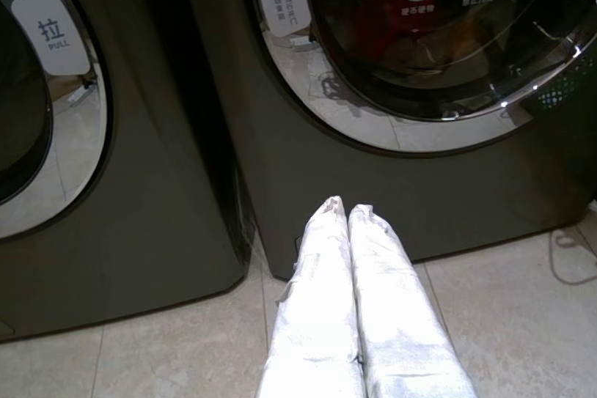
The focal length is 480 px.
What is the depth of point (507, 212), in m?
0.92
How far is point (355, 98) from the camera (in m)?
0.67
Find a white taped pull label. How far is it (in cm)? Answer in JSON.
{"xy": [40, 11], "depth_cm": 54.4}
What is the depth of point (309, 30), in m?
0.59
